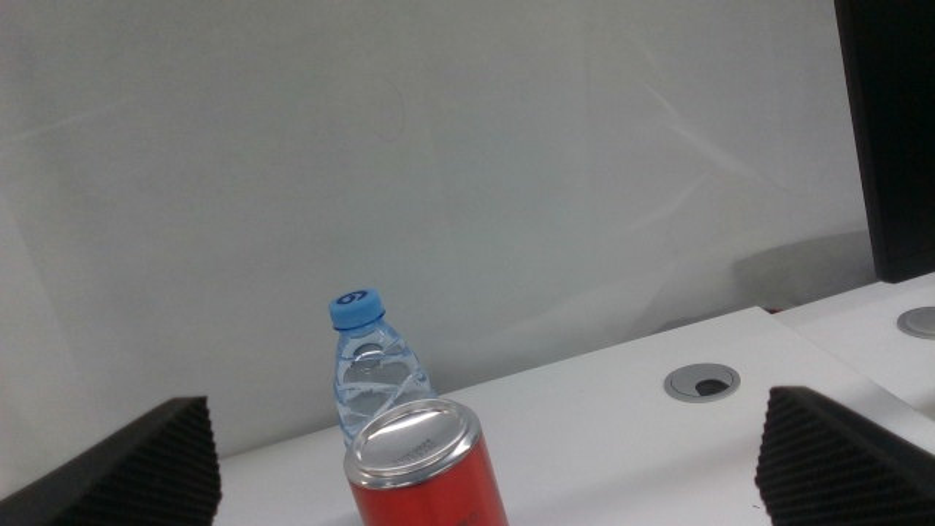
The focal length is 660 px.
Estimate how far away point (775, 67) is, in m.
0.614
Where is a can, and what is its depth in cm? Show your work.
Location: (417, 459)
Edges: (344, 462), (490, 462)
Size in the image = 490 - 344 = 146 px
Real size ≈ 6.7 cm
Depth = focal length · real size / size in the image = 660 · 6.7 / 146 = 30.3 cm
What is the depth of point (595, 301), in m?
0.633
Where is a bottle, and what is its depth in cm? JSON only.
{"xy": [382, 379], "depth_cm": 40.4}
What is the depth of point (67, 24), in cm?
49.3
